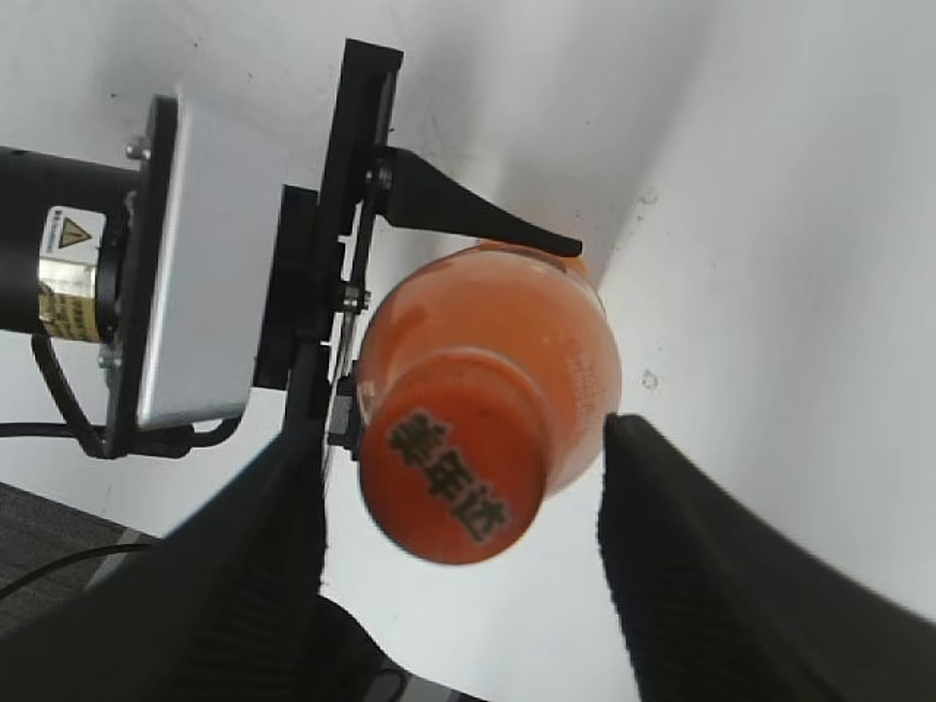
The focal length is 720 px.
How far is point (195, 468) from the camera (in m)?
0.38
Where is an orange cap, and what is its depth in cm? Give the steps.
Position in the image: (457, 452)
Edges: (411, 551), (505, 363)
Apparent span = √((505 - 411)² + (551 - 363)²) = 210 px
Physical span ≈ 3.4 cm
Depth = focal length · physical span / apparent span = 720 · 3.4 / 210 = 11.7 cm
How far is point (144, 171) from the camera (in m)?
0.15
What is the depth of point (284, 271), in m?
0.21
